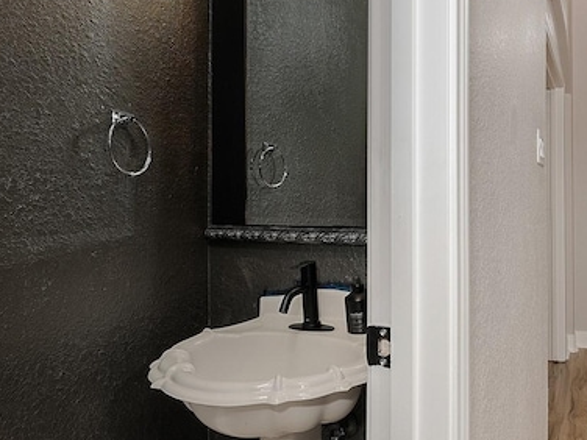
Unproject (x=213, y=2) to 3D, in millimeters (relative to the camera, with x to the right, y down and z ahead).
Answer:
(-255, -698, 2122)

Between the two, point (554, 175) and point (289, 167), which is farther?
point (554, 175)

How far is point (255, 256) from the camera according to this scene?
6.69ft

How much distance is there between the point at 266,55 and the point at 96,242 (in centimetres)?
78

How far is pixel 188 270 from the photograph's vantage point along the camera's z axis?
2050 millimetres

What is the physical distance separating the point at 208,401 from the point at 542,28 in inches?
61.6

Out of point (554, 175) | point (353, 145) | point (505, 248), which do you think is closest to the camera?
point (505, 248)

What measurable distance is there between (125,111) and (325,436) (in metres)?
1.06

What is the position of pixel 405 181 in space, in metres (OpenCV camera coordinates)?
(0.15, -0.05, 0.89)

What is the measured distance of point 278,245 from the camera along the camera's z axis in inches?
78.5

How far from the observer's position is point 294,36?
2.02 metres

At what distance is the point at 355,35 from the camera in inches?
75.2

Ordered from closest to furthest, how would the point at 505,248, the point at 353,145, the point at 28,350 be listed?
the point at 505,248 → the point at 28,350 → the point at 353,145

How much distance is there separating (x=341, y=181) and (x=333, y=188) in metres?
0.03

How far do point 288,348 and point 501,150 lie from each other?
834mm

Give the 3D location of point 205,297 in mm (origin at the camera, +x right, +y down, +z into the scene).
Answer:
(-276, 244, 2113)

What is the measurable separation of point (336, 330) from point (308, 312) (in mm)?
92

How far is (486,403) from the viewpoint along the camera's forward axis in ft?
3.69

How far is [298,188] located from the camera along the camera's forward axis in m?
2.00

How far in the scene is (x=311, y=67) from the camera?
198 centimetres

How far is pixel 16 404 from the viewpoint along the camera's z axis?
1548 millimetres

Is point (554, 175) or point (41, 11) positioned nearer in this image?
point (41, 11)

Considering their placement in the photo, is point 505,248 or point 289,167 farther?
point 289,167
